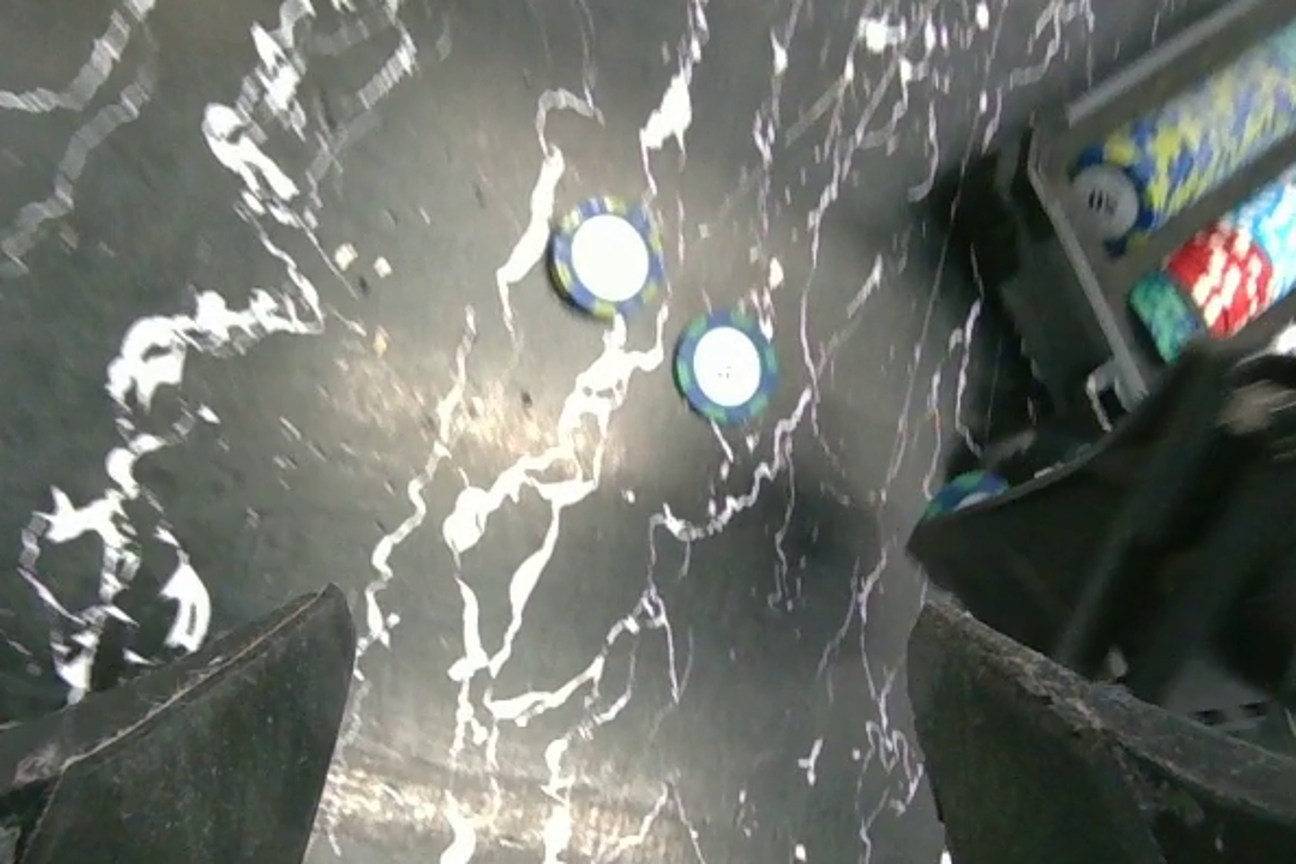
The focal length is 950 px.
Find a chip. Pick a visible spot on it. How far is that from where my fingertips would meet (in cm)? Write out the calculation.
Where the fingertips would meet: pixel (622, 617), depth ≈ 14.9 cm
Chip: pixel (727, 369), depth ≈ 34.4 cm
Forward = object depth - fingertip depth = 34.4 - 14.9 = 19.5 cm
Right of the fingertips ≈ 3.5 cm
Down from the fingertips ≈ -6.7 cm
Total distance = √(forward² + right² + down²) = √(19.5² + 3.5² + (-6.7)²) = 20.9 cm
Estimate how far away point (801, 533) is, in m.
0.358
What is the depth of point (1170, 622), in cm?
21.3
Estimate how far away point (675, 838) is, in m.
0.338
